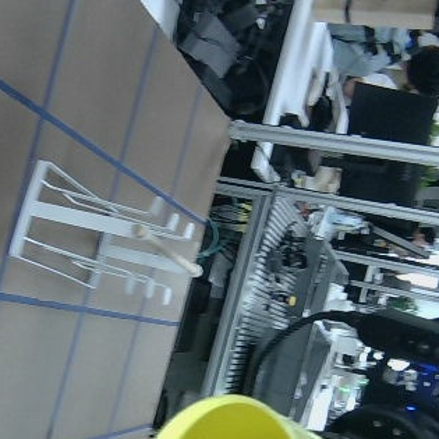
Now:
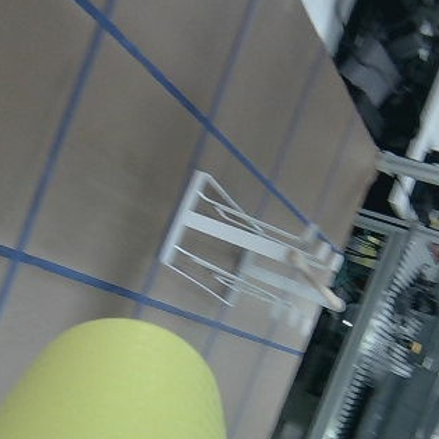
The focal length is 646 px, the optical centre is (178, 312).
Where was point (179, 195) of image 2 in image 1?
[23, 187]
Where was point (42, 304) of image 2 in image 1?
out of view
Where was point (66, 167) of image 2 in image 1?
out of view
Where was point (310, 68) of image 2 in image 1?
[145, 46]
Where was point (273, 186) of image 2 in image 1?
[123, 166]
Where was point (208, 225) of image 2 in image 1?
[56, 212]
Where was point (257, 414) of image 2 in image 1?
[140, 389]
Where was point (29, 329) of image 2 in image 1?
out of view
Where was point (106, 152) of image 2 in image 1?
out of view
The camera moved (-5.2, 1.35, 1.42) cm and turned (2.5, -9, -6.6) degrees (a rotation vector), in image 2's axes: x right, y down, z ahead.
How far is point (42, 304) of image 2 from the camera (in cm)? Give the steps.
In image 1: out of view, so can't triangulate
Estimated depth ~ 68.3 cm
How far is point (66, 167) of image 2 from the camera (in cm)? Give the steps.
In image 1: out of view, so can't triangulate
Estimated depth ~ 64.1 cm
